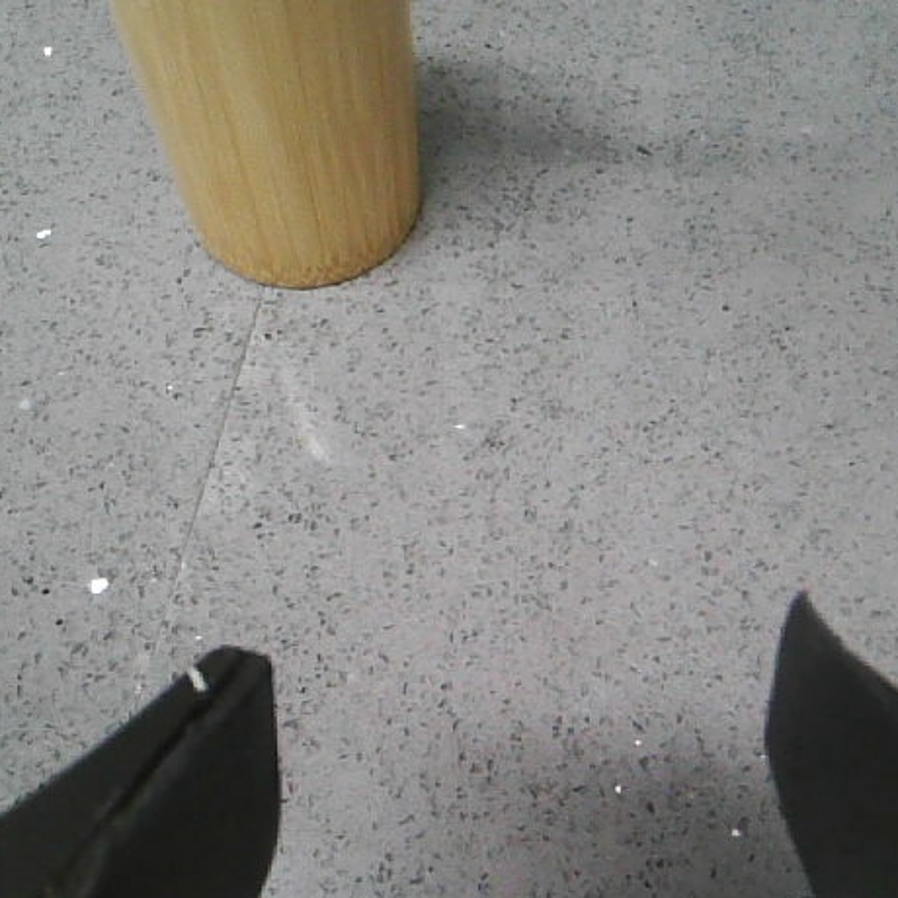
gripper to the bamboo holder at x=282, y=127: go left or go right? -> left
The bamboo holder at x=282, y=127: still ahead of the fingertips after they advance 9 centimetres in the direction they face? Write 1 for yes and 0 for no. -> 1
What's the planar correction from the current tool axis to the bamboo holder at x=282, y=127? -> left 6.3 centimetres, up 6.0 centimetres
